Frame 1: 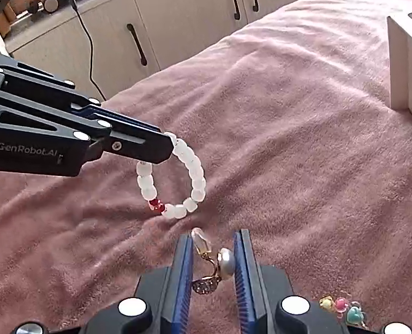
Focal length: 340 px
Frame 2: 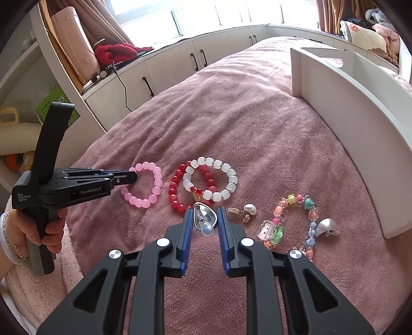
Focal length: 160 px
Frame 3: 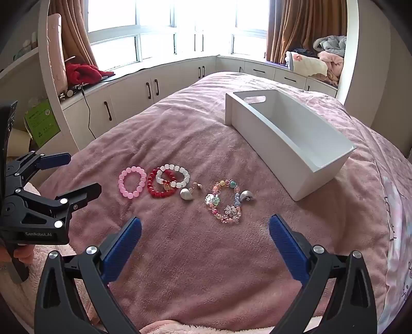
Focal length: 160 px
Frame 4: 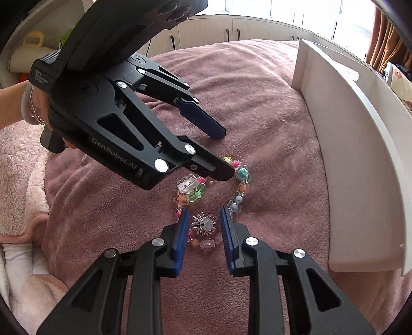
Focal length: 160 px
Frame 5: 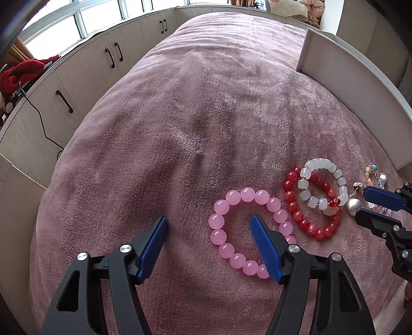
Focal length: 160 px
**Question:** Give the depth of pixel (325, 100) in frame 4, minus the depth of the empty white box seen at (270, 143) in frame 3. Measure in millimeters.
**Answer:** -150

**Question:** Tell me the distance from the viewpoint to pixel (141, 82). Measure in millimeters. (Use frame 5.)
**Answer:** 174

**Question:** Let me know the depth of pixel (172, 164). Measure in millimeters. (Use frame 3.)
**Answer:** 326

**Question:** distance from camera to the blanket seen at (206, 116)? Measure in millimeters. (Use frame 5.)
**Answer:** 147

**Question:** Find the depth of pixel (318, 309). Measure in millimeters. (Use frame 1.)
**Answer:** 74

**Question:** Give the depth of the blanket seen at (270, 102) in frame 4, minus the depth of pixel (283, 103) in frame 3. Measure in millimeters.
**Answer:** -202

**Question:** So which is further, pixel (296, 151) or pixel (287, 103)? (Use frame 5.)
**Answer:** pixel (287, 103)

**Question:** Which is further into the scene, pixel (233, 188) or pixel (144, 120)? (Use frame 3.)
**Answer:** pixel (144, 120)

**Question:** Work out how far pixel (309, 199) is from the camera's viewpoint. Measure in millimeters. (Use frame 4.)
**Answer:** 126

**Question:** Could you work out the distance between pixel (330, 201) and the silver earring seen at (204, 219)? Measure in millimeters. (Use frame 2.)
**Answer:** 135

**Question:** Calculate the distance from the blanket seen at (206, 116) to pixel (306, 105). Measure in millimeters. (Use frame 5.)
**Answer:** 137

